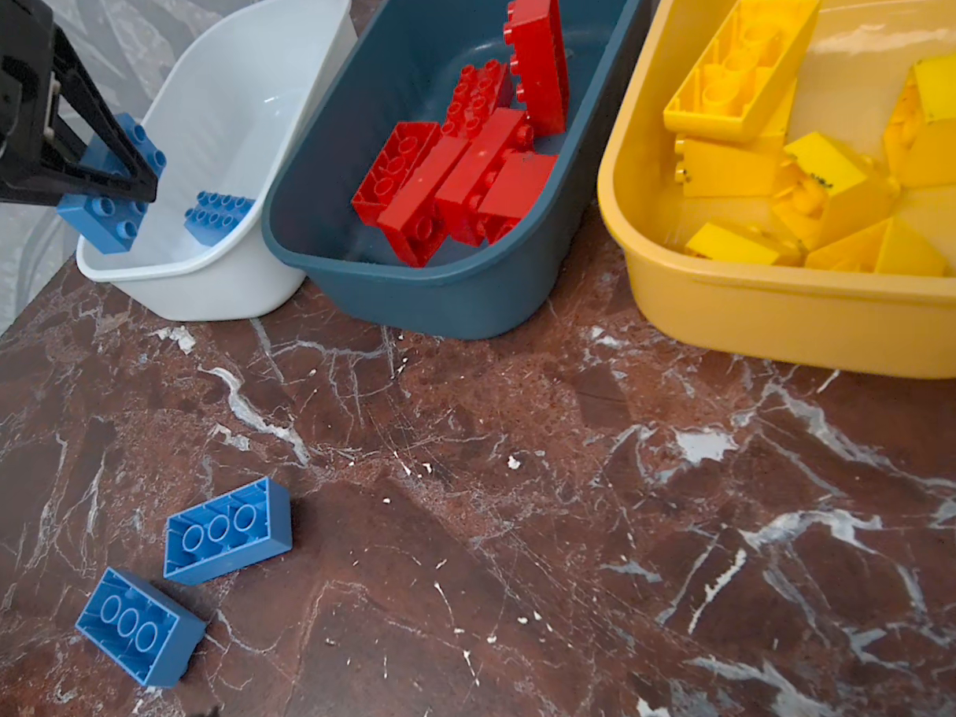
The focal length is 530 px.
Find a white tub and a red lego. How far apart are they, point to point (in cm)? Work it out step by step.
White tub: pixel (242, 90), depth ~ 45.4 cm
Red lego: pixel (415, 136), depth ~ 34.2 cm
Gap in the image plane ~ 17.6 cm
Depth gap = 45.4 - 34.2 = 11.2 cm
Total distance = sqrt(gap in the image plane**2 + depth gap**2) = sqrt(17.6**2 + 11.2**2) = 20.9 cm
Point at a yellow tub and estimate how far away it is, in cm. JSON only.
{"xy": [909, 15], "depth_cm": 25.6}
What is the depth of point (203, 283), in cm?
31.6
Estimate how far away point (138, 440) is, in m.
0.35
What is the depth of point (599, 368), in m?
0.25
